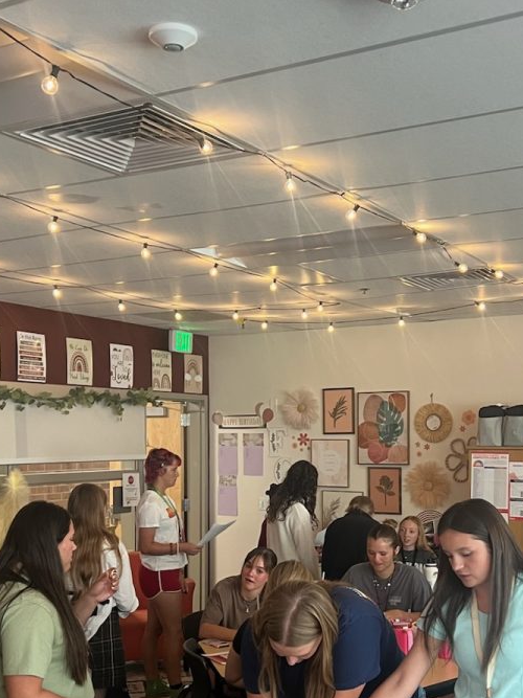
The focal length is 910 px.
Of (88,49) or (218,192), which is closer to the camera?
(88,49)

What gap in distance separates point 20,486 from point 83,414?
943 mm

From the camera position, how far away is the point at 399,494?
860cm

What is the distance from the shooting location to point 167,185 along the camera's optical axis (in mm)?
4290

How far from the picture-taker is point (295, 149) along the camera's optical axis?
3764 millimetres

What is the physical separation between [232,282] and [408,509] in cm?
311

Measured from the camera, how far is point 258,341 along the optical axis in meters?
9.50

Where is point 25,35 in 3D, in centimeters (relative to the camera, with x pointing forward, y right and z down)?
(278, -68, -89)

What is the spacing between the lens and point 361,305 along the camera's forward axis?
786 cm

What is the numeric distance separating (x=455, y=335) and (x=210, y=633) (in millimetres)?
4426

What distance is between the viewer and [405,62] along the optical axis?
2.90 metres

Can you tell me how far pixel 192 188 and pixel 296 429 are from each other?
17.0 feet

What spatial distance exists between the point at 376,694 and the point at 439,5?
2.02 metres

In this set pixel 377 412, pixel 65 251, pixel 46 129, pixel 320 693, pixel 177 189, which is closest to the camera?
pixel 320 693

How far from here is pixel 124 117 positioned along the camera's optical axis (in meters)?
3.44

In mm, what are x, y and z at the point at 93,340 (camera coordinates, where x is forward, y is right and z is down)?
(8351, -1512, -64)

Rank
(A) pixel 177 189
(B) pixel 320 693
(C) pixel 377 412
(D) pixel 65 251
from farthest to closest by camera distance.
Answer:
(C) pixel 377 412 → (D) pixel 65 251 → (A) pixel 177 189 → (B) pixel 320 693

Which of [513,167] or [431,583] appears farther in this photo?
[431,583]

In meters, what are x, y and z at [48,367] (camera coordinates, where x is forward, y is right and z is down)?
(7.85, -1.81, 0.17)

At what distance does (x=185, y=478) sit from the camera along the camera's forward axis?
373 inches

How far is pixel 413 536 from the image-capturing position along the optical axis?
691 cm

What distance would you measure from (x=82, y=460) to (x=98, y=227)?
351 centimetres
